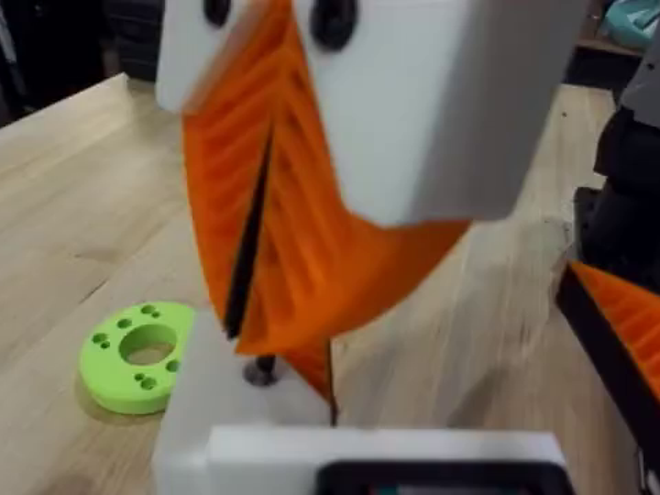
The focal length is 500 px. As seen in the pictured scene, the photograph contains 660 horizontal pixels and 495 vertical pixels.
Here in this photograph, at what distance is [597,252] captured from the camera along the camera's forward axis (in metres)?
0.461

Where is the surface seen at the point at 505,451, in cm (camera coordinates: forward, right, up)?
(8.0, 2.8, -3.2)

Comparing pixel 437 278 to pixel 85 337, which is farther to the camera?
pixel 437 278

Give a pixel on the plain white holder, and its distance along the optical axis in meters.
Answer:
(215, 411), 0.117 meters

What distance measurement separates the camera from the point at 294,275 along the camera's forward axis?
0.387 feet

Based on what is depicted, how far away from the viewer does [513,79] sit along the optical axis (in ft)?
0.274

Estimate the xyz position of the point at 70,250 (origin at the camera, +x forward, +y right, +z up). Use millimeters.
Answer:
(452, -235, -3)

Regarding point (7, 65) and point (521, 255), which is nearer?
point (521, 255)

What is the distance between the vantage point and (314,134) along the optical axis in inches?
4.25

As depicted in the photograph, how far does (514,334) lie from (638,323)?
27.5 cm

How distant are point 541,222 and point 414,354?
24.5 centimetres

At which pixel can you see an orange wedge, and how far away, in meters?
(653, 349), 0.127 meters

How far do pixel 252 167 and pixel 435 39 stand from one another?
7.0cm

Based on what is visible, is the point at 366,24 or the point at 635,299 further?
the point at 635,299

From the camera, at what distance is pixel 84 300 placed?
1.321ft

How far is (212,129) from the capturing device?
0.140 metres

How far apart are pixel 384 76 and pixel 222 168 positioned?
70 millimetres

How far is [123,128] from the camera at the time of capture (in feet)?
2.172

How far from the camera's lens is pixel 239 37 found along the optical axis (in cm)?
12.2
